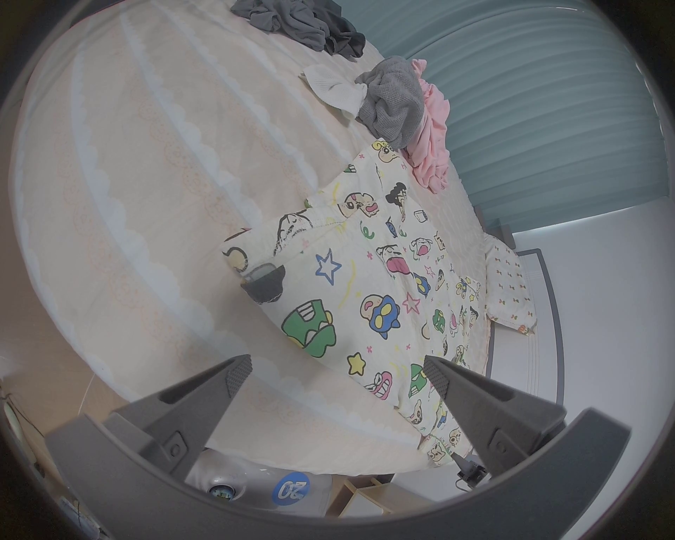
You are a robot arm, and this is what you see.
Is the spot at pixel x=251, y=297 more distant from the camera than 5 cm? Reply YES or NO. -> YES
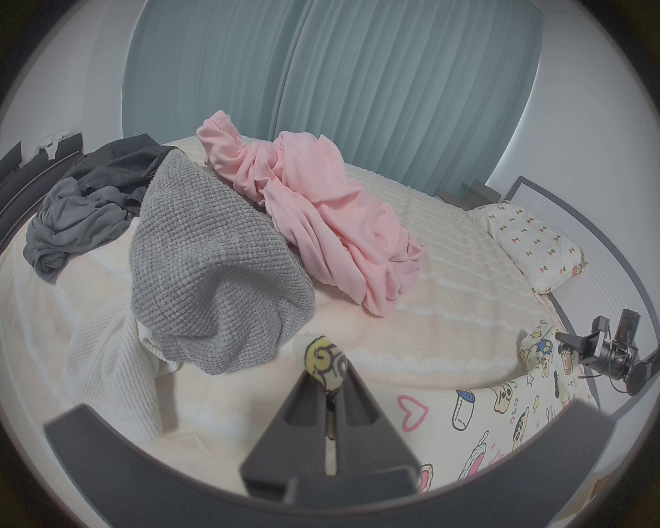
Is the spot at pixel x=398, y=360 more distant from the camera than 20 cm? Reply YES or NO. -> NO
